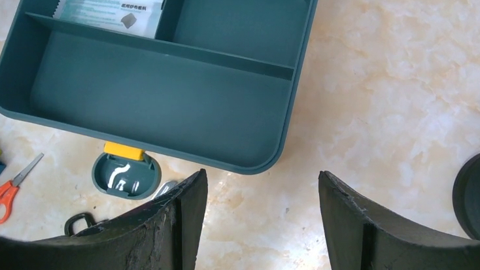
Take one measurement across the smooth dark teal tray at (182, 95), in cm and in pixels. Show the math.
True size ≈ 21.4 cm
Edge pixels: (15, 15), (297, 80)
Size in the image = √((297 − 15)² + (80 − 15)²) = 289 px
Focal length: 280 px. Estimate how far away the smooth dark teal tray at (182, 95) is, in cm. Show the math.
Distance from the camera = focal length × true size ÷ size in the image = 280 × 21.4 ÷ 289 = 20.7 cm
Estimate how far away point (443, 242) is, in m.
0.062
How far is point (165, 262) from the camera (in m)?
0.087
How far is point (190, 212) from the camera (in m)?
0.115
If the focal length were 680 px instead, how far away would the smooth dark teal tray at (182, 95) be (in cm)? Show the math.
Distance from the camera = focal length × true size ÷ size in the image = 680 × 21.4 ÷ 289 = 50.4 cm
